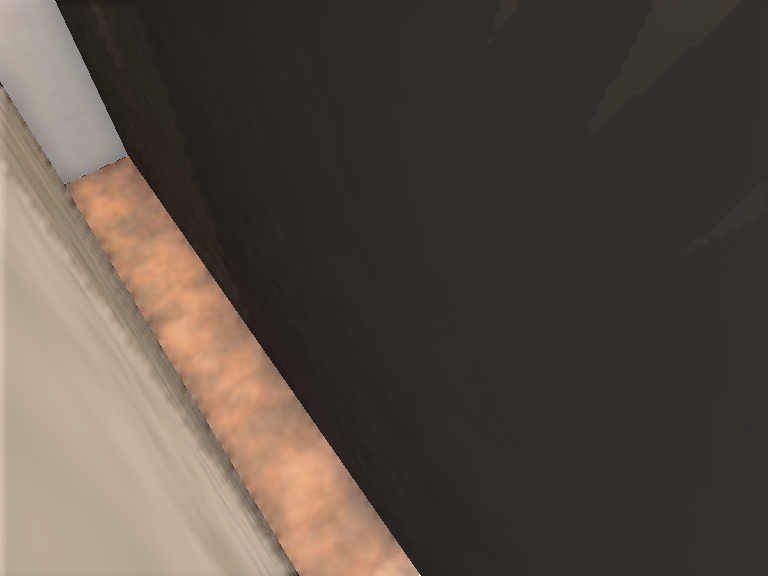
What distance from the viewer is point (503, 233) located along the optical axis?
0.881 ft

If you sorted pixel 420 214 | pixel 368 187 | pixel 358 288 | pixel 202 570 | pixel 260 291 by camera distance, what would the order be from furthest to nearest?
pixel 260 291, pixel 358 288, pixel 368 187, pixel 420 214, pixel 202 570

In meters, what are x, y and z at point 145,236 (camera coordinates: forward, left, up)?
(1.322, 0.496, 0.107)

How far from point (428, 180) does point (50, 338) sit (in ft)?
0.76

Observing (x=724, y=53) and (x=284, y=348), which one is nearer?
(x=724, y=53)

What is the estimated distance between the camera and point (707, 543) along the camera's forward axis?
25.9cm

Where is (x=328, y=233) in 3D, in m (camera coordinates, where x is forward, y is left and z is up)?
(0.475, 0.041, 0.041)

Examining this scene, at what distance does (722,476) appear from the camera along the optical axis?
0.23 m

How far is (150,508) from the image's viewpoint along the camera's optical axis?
82mm

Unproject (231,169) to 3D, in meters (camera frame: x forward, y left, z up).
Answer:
(0.638, 0.153, 0.119)

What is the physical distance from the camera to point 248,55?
0.42 metres

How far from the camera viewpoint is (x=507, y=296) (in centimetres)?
29.4

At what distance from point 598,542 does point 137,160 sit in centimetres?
124.2

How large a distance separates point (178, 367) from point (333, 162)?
0.87 m

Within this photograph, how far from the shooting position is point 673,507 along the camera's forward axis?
266mm

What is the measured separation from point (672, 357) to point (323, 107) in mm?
233

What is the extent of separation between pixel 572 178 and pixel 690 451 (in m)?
0.11

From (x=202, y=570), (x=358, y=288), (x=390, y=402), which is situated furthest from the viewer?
(x=390, y=402)

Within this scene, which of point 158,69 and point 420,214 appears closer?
point 420,214

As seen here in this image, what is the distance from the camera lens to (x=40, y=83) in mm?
1213

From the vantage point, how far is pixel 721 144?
16.0 centimetres

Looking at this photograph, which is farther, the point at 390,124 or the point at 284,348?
the point at 284,348

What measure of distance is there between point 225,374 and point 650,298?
3.360 ft
